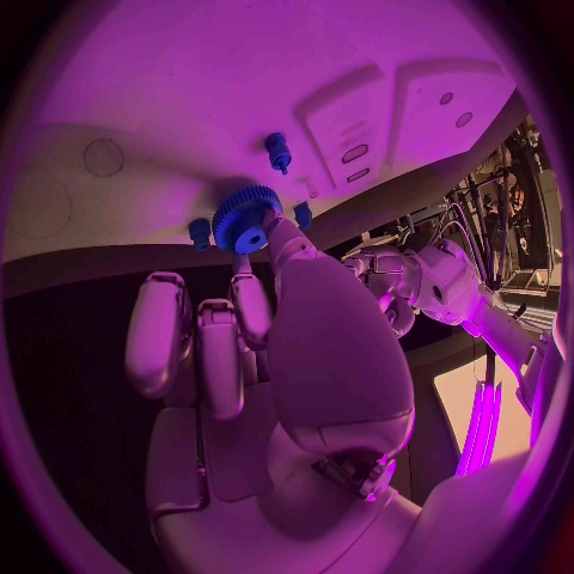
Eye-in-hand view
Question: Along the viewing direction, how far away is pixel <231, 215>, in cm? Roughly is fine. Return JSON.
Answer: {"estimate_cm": 11}

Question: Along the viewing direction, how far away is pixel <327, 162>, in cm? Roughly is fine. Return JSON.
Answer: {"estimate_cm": 11}

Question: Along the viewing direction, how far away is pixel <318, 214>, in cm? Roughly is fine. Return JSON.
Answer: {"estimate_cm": 24}

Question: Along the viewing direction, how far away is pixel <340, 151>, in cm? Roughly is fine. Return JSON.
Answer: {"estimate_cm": 10}

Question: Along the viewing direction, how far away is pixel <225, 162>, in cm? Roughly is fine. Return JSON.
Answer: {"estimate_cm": 9}

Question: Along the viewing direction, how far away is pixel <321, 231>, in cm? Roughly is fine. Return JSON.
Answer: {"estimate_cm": 34}

